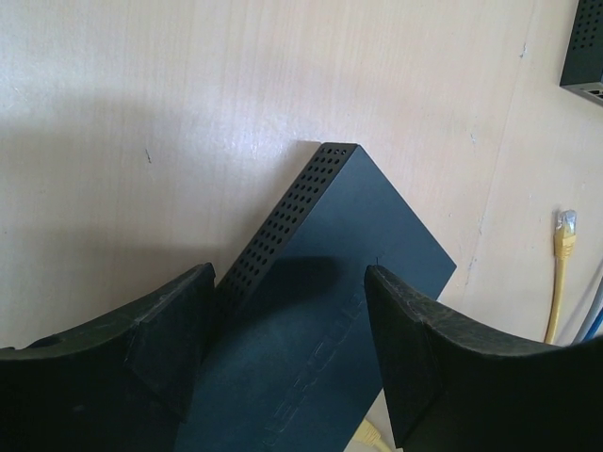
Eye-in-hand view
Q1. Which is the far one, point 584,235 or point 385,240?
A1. Point 584,235

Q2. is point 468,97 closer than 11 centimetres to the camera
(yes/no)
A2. No

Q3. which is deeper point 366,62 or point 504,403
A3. Point 366,62

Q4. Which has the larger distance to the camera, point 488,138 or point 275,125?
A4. Point 488,138

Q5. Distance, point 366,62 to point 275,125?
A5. About 5.7 centimetres

